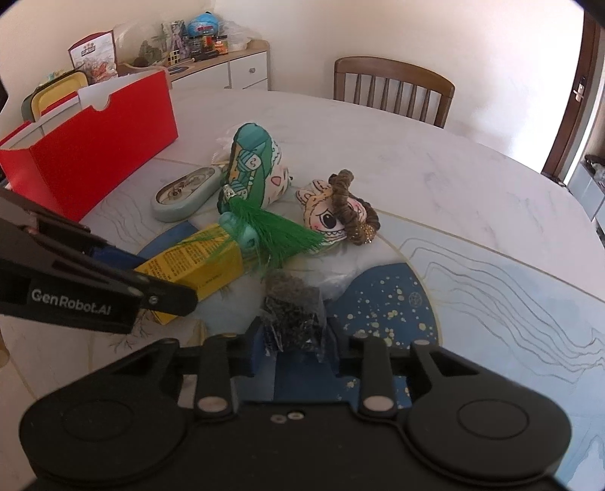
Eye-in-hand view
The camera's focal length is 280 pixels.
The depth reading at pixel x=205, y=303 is 18.3 cm.
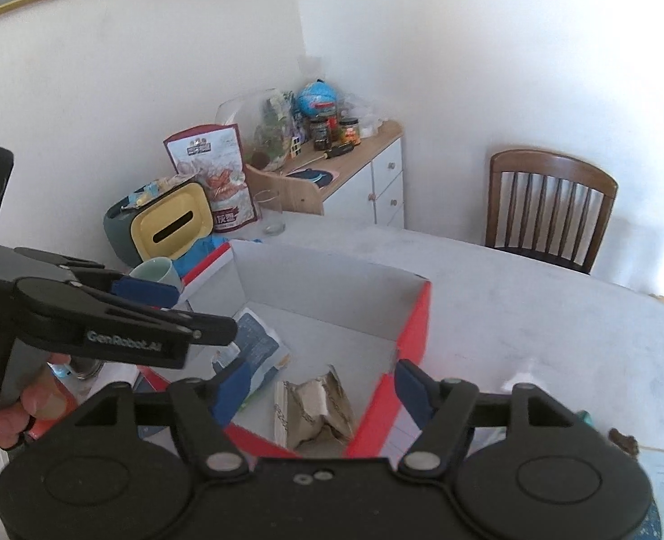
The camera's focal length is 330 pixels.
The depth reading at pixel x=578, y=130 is 79.0 cm.
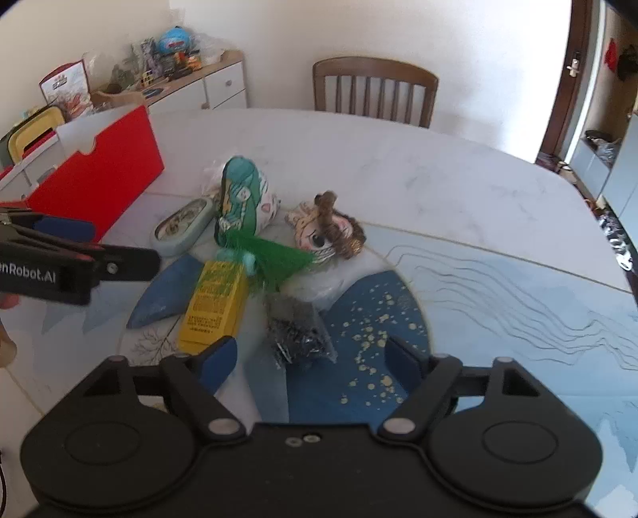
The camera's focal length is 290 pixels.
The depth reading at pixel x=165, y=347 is 20.3 cm.
